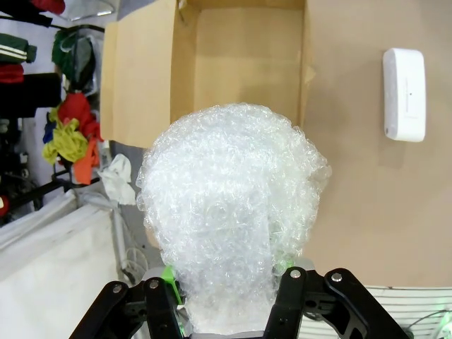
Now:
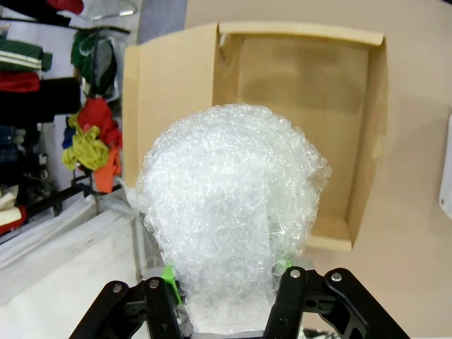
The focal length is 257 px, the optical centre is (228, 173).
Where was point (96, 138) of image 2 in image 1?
[75, 130]
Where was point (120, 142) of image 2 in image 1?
[98, 133]
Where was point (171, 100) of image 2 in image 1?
[142, 55]
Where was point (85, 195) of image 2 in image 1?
[64, 191]
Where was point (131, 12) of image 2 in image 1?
[109, 12]
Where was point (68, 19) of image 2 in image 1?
[50, 19]
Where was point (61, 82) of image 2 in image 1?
[43, 77]
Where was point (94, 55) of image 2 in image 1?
[74, 52]
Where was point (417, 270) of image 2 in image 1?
[375, 205]
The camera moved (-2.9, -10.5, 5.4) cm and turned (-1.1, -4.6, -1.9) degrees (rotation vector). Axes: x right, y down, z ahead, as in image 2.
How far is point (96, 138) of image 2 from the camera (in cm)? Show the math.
In image 1: (75, 130)
Lens distortion: too large to triangulate
Depth ≈ 130.9 cm
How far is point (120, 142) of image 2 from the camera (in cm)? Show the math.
In image 1: (98, 133)
Lens distortion: too large to triangulate
Depth ≈ 136.0 cm
